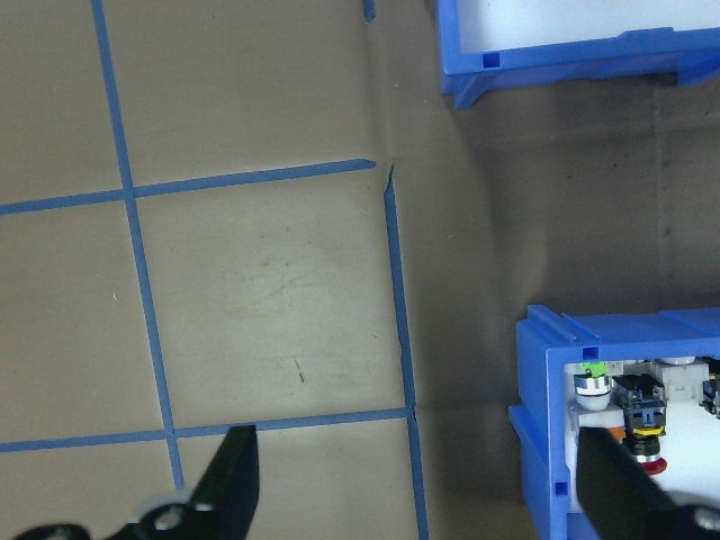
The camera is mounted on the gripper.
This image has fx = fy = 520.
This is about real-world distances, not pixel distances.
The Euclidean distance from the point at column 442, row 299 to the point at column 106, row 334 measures 0.326m.
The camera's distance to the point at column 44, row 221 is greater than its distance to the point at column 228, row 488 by 0.377m.
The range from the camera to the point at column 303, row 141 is 0.469m.
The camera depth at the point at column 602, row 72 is 0.412m.
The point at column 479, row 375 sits 0.491m from the camera.
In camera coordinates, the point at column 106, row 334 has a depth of 0.505m.
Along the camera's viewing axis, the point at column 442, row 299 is 0.482m out.
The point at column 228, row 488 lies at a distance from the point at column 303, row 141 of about 0.391m.
